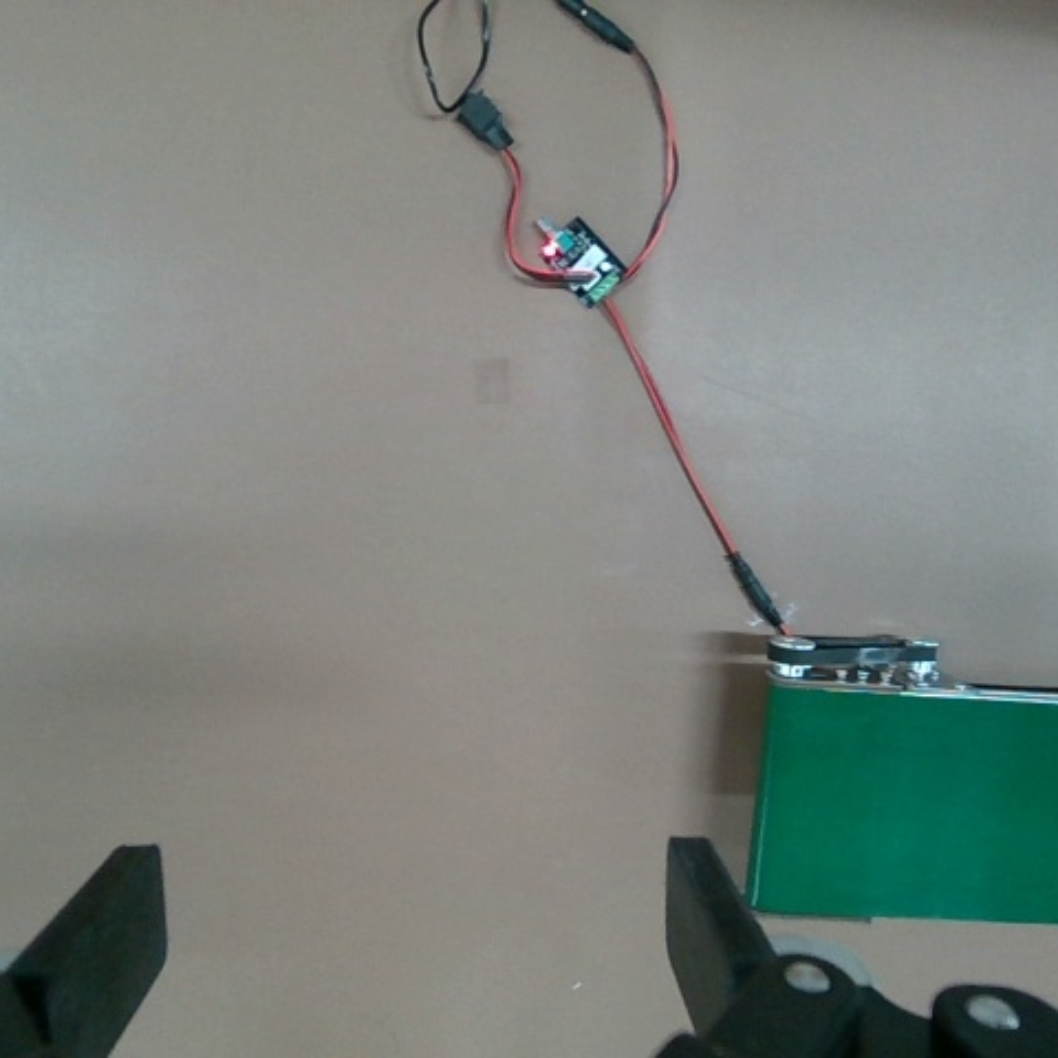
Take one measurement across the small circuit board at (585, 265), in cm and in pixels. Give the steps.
Physical size ≈ 6.4 cm
Edges: (542, 218), (609, 291)
Size in the image = √((609 - 542)² + (291 - 218)²) = 99 px
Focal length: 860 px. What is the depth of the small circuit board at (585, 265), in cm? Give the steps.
Depth = focal length · physical size / size in the image = 860 · 6.4 / 99 = 55.6 cm
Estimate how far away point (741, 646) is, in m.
0.592
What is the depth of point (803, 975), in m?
0.105
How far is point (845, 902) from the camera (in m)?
0.543
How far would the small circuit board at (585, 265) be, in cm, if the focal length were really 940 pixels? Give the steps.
Depth = focal length · physical size / size in the image = 940 · 6.4 / 99 = 60.8 cm
